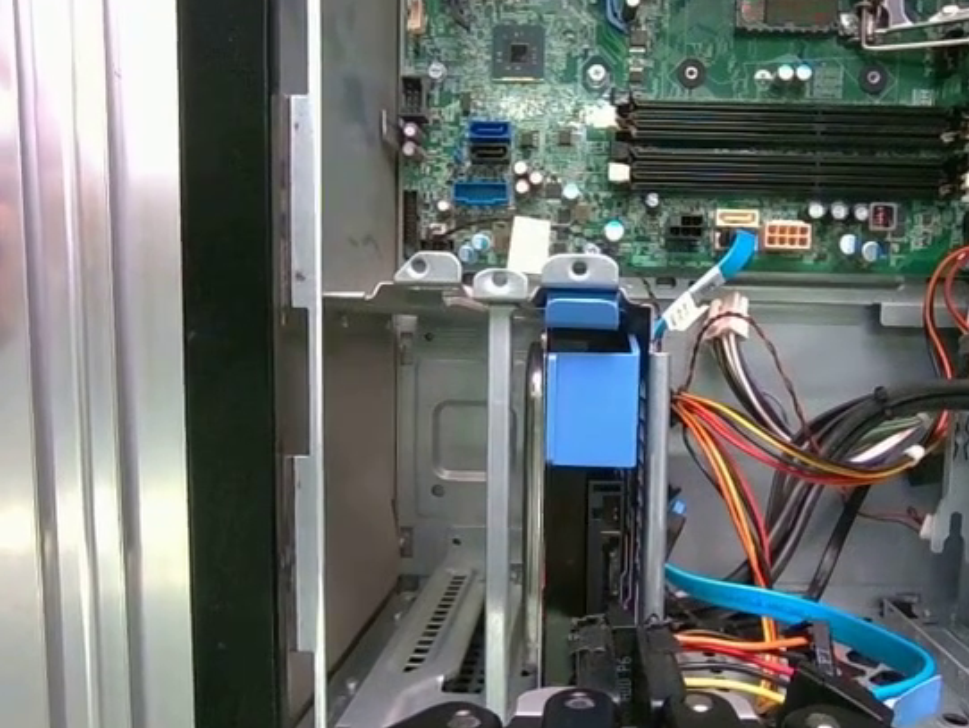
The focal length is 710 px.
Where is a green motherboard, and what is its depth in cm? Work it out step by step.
Location: (581, 90)
Edges: (401, 115), (962, 115)
Span in pixels = 962 - 401 = 561 px
True span ≈ 22.4 cm
Depth = focal length * true span / span in pixels = 710 * 22.4 / 561 = 28.3 cm
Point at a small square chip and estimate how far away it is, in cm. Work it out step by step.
Location: (519, 43)
Edges: (518, 25), (518, 79)
Span in pixels = 79 - 25 = 54 px
True span ≈ 2.1 cm
Depth = focal length * true span / span in pixels = 710 * 2.1 / 54 = 27.6 cm
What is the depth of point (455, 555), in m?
0.32
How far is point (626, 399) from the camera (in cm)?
16.2
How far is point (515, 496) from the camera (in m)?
0.17
